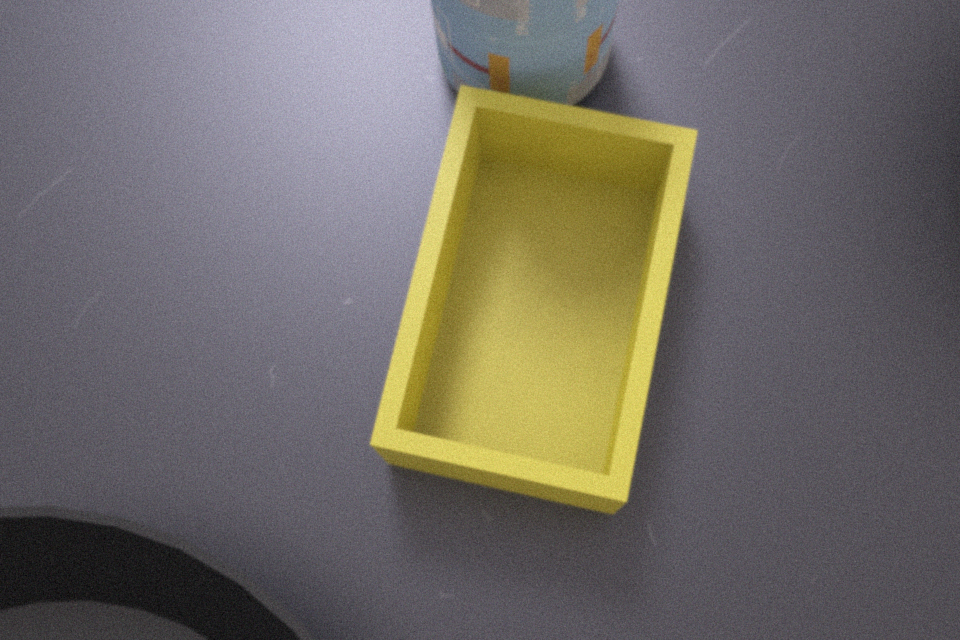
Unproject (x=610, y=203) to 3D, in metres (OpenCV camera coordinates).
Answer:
(0.046, -0.041, 0.378)

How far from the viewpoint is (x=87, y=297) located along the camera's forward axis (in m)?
0.379

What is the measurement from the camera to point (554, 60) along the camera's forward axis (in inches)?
13.62

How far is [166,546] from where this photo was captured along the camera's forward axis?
313 mm

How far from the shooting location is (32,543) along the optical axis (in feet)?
1.067

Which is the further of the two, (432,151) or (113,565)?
(432,151)

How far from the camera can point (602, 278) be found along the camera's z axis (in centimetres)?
37.1

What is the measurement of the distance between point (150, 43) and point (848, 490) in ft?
0.969

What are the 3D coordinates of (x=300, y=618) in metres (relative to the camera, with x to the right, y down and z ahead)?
(-0.058, 0.096, 0.349)

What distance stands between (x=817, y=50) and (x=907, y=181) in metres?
0.058

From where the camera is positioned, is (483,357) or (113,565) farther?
(483,357)

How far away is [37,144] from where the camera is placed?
0.395m

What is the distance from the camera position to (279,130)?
1.289 feet

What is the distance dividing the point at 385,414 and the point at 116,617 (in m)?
0.115

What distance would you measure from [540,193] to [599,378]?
0.227 ft

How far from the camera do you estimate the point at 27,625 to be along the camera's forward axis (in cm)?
34.7

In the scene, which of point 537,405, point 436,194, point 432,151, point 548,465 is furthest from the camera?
point 432,151

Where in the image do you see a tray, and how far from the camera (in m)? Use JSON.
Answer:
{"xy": [537, 300], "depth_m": 0.370}
